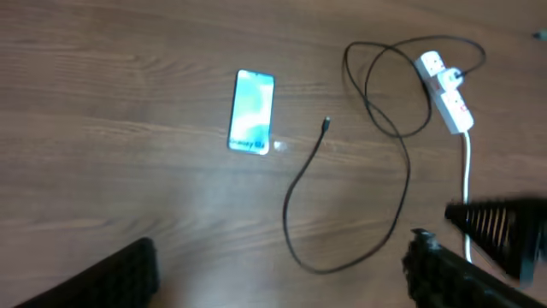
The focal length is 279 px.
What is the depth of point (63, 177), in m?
0.425
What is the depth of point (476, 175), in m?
0.669
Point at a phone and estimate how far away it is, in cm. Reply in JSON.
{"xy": [252, 111], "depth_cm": 52.6}
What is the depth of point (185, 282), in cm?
44.8
